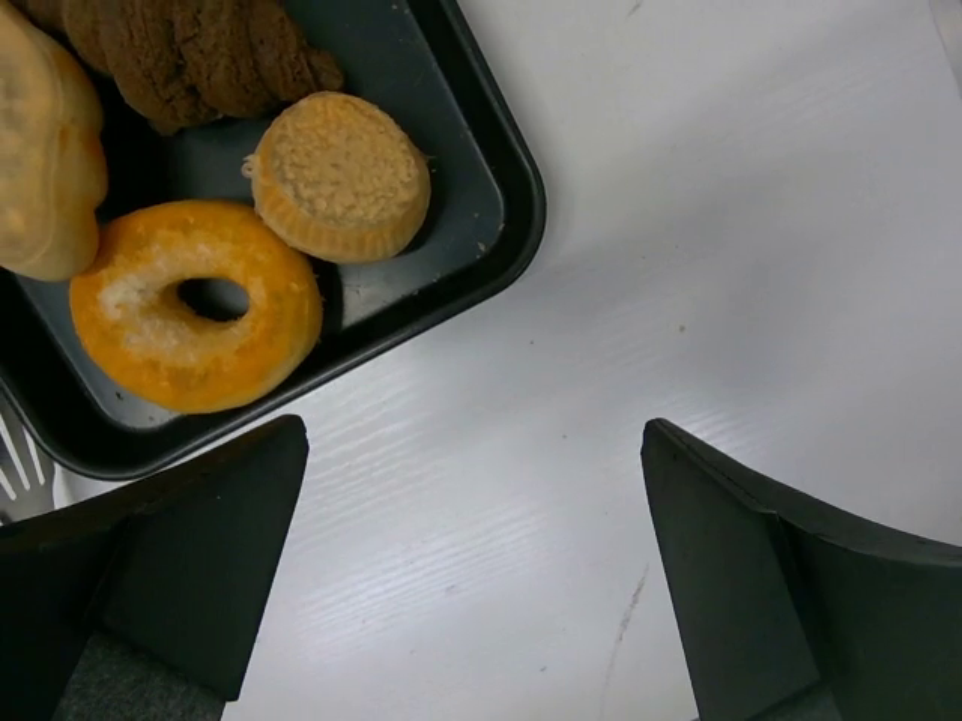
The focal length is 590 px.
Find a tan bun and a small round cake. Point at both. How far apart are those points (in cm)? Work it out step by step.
Tan bun: at (45, 152), depth ≈ 20.3 cm
Small round cake: at (338, 177), depth ≈ 21.3 cm
Difference across the image ≈ 10.0 cm
Depth difference = 21.3 - 20.3 = 1.0 cm
Straight-line distance = sqrt(difference across the image^2 + depth difference^2) = sqrt(10.0^2 + 1.0^2) = 10.0 cm
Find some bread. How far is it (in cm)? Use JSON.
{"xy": [196, 307], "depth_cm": 25.8}
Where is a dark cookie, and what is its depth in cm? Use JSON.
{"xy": [196, 60], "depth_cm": 21.0}
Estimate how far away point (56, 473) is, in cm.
27.4
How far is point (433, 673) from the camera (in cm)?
29.0
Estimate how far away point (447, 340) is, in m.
0.265
